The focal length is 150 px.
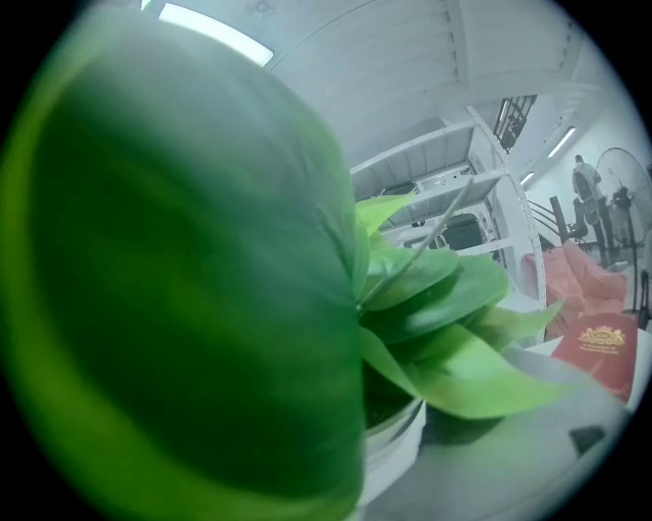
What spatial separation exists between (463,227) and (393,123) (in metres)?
1.650

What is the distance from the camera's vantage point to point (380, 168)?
3.788ft

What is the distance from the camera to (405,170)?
1213 mm

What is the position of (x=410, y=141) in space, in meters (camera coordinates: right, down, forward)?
(0.608, -0.836, 0.863)

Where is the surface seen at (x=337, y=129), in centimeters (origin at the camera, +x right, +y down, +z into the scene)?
(16.2, -169.2, 167.0)

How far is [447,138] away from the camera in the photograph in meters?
0.788

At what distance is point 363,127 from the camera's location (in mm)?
1625

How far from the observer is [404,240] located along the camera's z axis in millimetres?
1046

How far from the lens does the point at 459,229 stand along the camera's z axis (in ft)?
2.690

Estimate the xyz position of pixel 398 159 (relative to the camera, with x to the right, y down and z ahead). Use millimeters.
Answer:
(595, -803, 1049)

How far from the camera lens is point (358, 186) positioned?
1.414 meters

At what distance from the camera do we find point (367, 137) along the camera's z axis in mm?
1690

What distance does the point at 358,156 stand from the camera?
1938 mm
